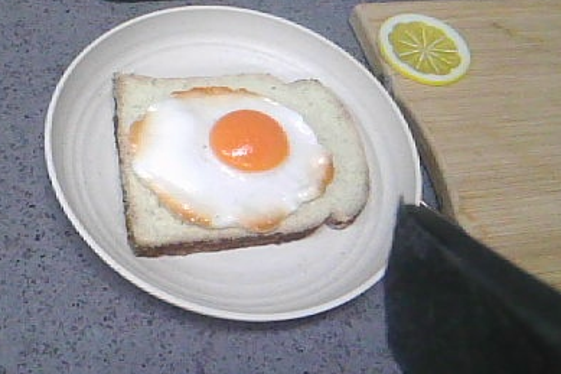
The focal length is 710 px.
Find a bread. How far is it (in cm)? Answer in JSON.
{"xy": [157, 233], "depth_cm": 34.0}
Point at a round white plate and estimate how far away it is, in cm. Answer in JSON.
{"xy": [305, 276], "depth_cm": 35.0}
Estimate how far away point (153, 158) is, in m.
0.36
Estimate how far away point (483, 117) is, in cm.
42.6
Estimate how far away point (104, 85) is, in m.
0.41
